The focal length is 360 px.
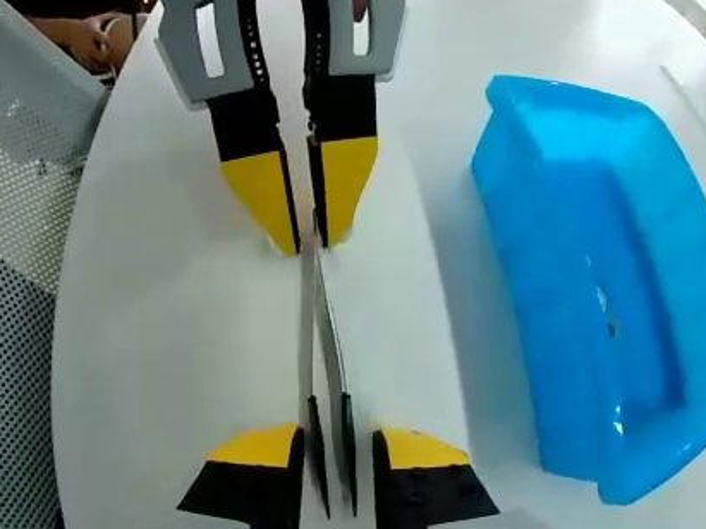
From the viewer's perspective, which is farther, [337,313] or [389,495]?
[337,313]

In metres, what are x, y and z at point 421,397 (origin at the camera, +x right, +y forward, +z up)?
(0.026, 0.130, -0.051)

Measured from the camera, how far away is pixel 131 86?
19.5 centimetres

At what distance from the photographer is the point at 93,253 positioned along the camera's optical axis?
14.5 cm

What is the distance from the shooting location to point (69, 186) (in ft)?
0.573

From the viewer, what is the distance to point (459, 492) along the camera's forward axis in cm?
6.6

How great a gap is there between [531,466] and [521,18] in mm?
356

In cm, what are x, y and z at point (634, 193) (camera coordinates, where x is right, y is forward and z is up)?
(16.8, 16.5, 4.2)

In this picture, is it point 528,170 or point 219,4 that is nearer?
point 219,4

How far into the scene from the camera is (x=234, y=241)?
0.152 metres

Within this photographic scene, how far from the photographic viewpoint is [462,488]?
67 mm

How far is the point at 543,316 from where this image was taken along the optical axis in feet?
0.405

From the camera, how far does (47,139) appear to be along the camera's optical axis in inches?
6.43

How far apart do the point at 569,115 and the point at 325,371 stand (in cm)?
16.5

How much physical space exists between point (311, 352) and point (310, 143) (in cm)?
7.7

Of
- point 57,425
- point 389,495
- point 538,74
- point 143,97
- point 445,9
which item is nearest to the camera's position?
point 389,495

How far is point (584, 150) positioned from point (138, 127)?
261 millimetres

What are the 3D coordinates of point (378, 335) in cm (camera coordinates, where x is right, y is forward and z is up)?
(1.0, 13.9, -2.8)

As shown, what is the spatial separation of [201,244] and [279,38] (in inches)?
6.46

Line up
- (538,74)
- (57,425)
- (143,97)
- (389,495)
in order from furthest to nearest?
(538,74) > (143,97) > (57,425) > (389,495)

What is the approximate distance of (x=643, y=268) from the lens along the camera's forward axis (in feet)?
0.513

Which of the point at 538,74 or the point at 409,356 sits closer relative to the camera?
the point at 409,356

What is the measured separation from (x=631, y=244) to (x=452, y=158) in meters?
0.116
